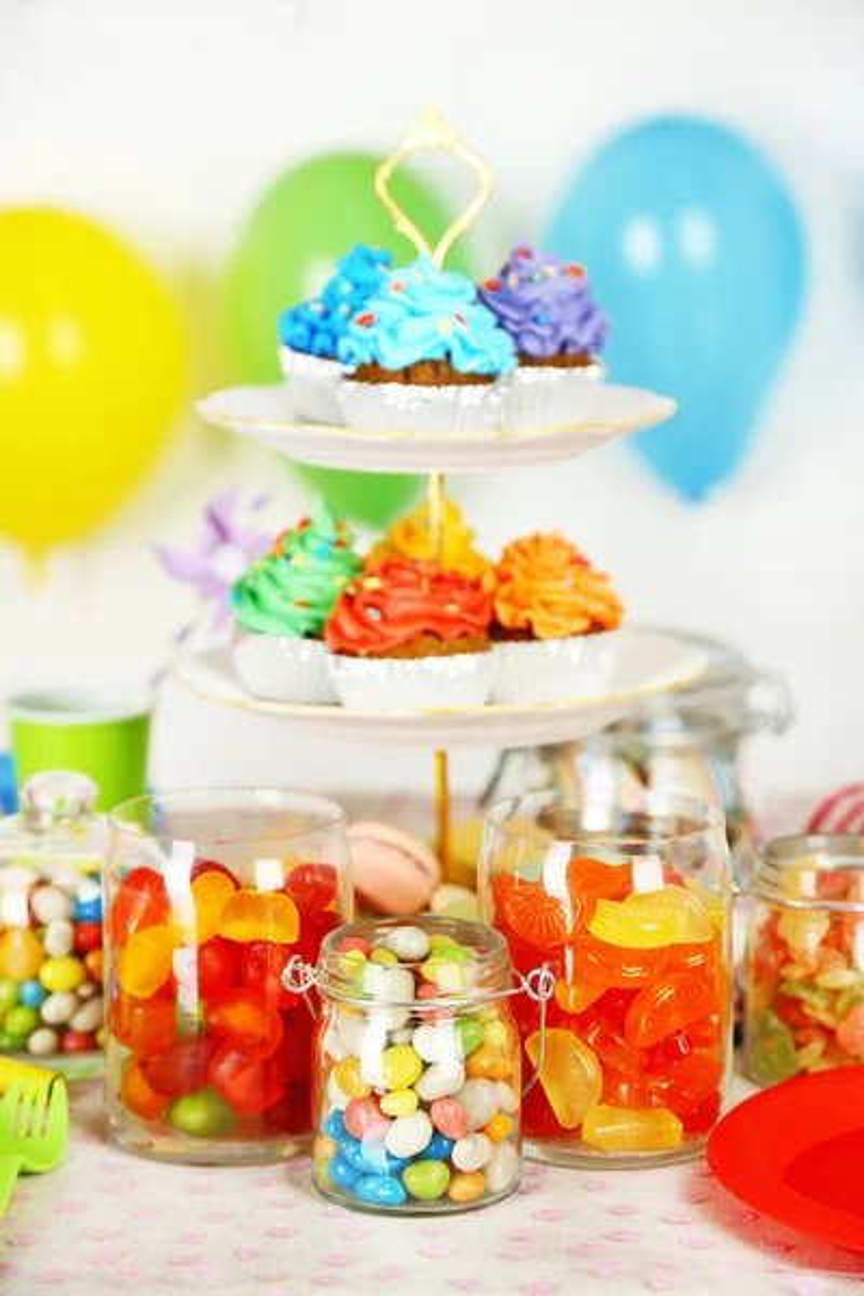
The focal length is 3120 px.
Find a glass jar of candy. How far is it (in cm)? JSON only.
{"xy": [618, 970], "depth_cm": 122.3}
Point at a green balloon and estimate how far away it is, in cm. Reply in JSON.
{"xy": [303, 266], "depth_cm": 195.5}
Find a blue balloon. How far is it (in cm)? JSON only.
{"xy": [687, 281], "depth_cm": 196.1}
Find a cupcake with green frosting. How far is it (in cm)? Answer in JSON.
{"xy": [292, 610], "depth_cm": 145.8}
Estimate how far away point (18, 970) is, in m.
1.32
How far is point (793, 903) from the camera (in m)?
1.30
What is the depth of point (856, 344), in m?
2.19
